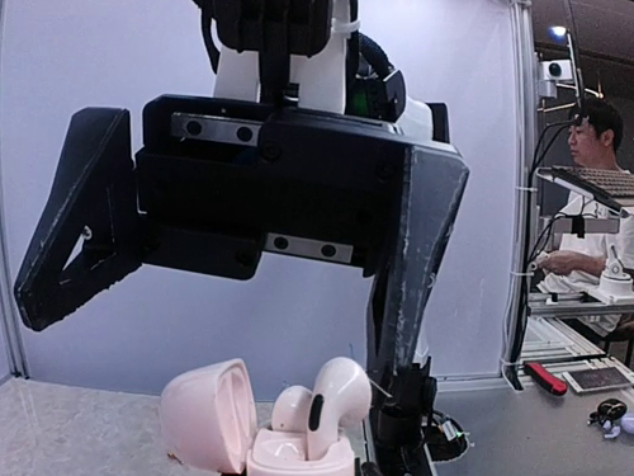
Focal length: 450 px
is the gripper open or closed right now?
It's open.
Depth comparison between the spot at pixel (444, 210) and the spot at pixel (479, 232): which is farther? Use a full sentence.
Comparing how far the spot at pixel (444, 210) and the spot at pixel (479, 232) are from the camera, the farther is the spot at pixel (479, 232).
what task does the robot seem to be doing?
It seems to be handling a pair of wireless earbuds and their case.
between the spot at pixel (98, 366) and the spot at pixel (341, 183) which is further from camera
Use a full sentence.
Comparing how far the spot at pixel (98, 366) and the spot at pixel (341, 183) are from the camera, the farther is the spot at pixel (98, 366).
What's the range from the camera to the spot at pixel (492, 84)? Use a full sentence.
The spot at pixel (492, 84) sits 71.6 cm from the camera.
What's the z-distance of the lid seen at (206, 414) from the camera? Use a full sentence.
The distance from the camera to the lid seen at (206, 414) is 7.2 cm.
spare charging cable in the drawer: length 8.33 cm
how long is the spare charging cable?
The spare charging cable is 8.33 cm long.
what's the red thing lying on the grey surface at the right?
It's a small red handheld object with a dark part, possibly a utility knife.
